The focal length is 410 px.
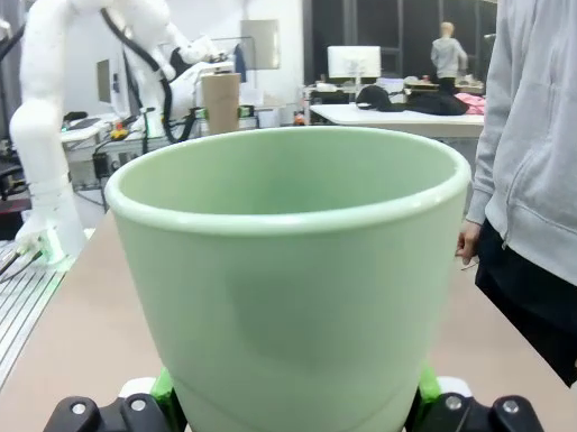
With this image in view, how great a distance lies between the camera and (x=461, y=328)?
44.4 cm

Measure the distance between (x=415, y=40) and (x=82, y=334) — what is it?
20.613 feet

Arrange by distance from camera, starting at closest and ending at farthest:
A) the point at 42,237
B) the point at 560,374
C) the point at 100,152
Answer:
1. the point at 560,374
2. the point at 42,237
3. the point at 100,152

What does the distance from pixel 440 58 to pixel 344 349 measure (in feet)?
18.506

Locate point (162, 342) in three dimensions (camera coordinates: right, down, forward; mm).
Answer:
(-26, 26, 78)

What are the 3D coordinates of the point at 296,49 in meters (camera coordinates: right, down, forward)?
(0.138, -2.391, 5.496)

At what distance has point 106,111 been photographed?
3.449 meters

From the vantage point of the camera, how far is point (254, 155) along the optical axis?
12.4cm

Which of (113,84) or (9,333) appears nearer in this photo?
(9,333)

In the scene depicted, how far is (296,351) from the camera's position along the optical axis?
2.53 inches

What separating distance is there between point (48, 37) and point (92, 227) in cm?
214.8

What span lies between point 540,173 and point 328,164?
0.562 meters

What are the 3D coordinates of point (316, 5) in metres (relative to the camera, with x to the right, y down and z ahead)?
(0.421, -3.030, 5.270)

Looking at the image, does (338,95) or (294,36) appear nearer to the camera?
(338,95)

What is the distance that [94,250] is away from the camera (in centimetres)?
65.9

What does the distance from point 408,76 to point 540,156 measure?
583.1 cm

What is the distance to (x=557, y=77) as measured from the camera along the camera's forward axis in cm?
48.3

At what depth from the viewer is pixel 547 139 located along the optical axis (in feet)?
1.718

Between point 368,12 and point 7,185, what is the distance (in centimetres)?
515.3

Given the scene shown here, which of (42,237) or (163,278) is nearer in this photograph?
(163,278)

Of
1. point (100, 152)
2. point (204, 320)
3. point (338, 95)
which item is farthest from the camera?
point (338, 95)

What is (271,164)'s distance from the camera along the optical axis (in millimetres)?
126

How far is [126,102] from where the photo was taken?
10.342ft
